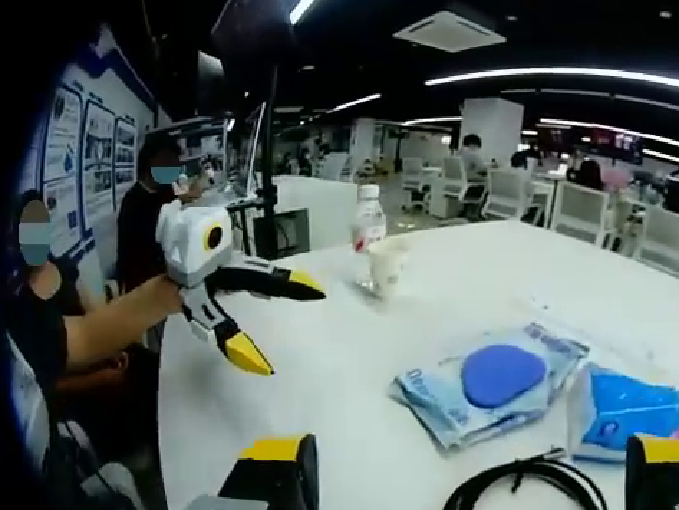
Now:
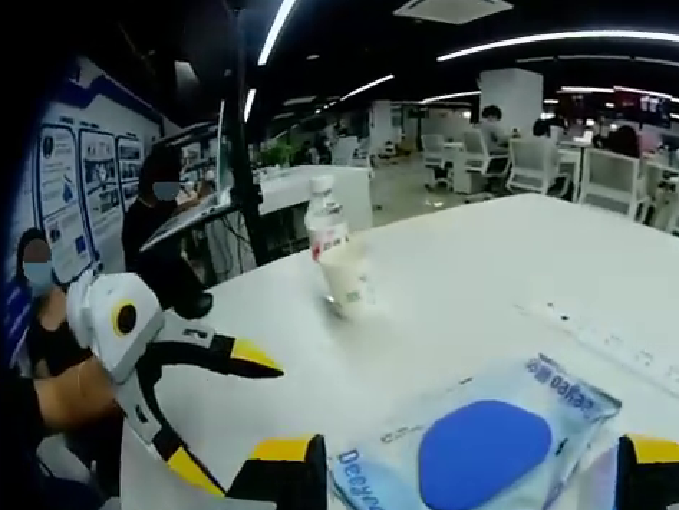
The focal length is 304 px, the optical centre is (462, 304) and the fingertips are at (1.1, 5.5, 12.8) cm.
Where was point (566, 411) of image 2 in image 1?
[552, 354]
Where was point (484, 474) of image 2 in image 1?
[506, 385]
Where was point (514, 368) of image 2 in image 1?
[516, 329]
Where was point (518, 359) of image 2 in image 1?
[518, 325]
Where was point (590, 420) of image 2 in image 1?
[569, 358]
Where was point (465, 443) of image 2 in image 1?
[491, 367]
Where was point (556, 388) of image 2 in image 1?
[544, 341]
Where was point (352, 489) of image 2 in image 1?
[421, 392]
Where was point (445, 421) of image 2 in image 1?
[476, 354]
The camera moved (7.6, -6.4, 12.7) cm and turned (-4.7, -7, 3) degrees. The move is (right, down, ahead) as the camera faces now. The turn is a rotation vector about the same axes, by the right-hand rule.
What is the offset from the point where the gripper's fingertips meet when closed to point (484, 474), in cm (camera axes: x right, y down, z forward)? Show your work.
Same point in image 1: (506, 385)
Lens distortion: too large to triangulate
Depth by eye ≈ 19.3 cm
Right of the camera ≈ 1.6 cm
Down from the camera ≈ 12.2 cm
From the fingertips = (right, down, depth) − fingertips = (1.6, 12.2, 19.3) − (1.1, 5.5, 12.8) = (0.5, 6.7, 6.5) cm
If I closed now, would that point be between the fingertips? no
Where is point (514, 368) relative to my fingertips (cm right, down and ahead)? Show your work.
Same point in image 1: (516, 329)
Lens distortion: small
Corrected for the turn = (516, 329) rotated by (4.7, 7, -3) degrees = (556, 300)
Shift in y = 300 − 368 = -68 px
Pixels from centre = 300 − 304 = -4 px
Depth = (focal length × move down − pixels from centre × move ahead) / shift = (304 × (-6.4) − (-4) × 12.7) / (-68) = (-1945.6 − (-50.8)) / (-68) = -1894.8 / (-68) = 27.9 cm
Right of the camera ≈ 4.9 cm
Down from the camera ≈ 6.1 cm
From the fingertips = (right, down, depth) − fingertips = (4.9, 6.1, 27.9) − (1.1, 5.5, 12.8) = (3.8, 0.6, 15.1) cm
If I closed now, would that point be between the fingertips? no
